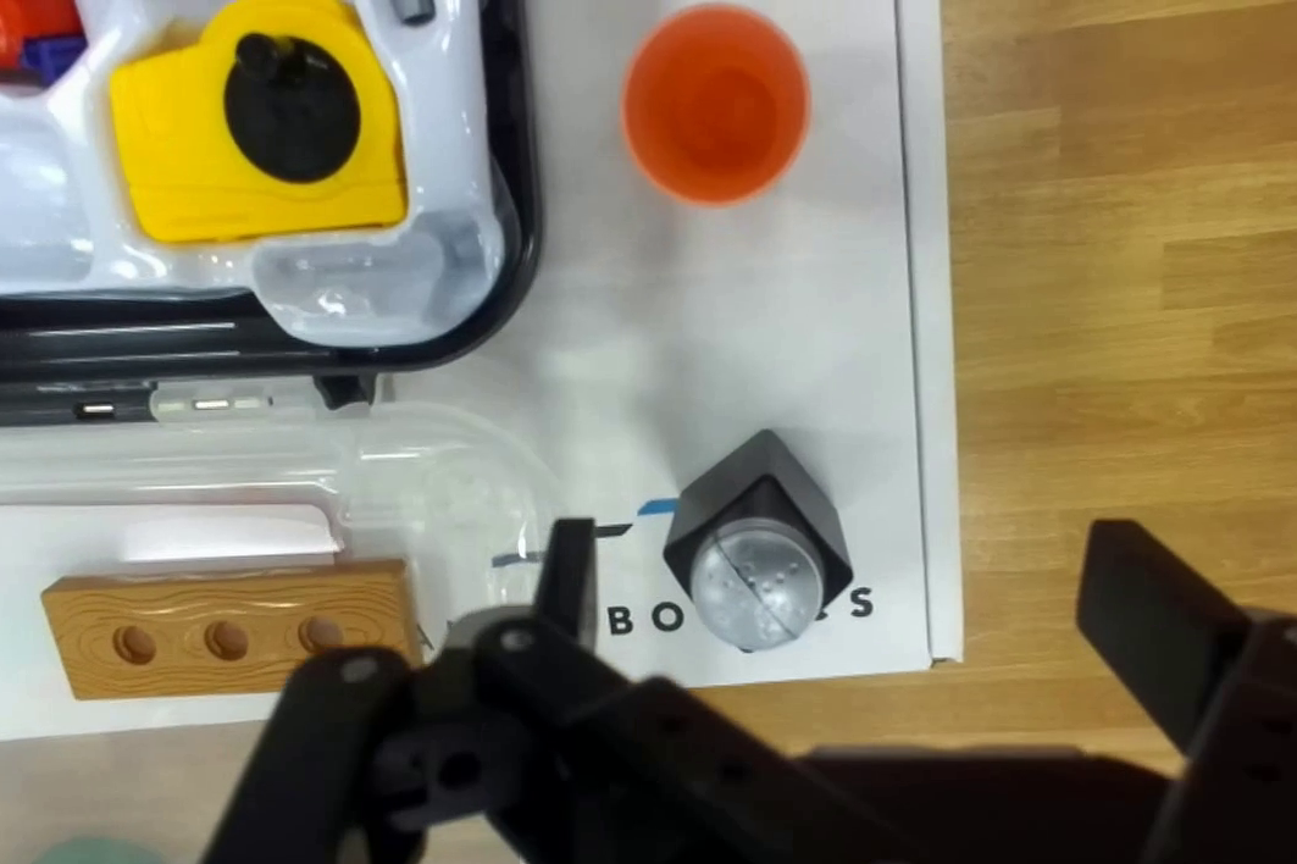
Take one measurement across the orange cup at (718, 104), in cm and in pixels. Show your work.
True size ≈ 4.0 cm
Endpoints: (621, 104), (809, 104)
Size in pixels = 809 - 621 = 188 px
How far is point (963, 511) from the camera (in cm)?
37.4
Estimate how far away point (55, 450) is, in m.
0.269
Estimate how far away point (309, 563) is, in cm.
27.4
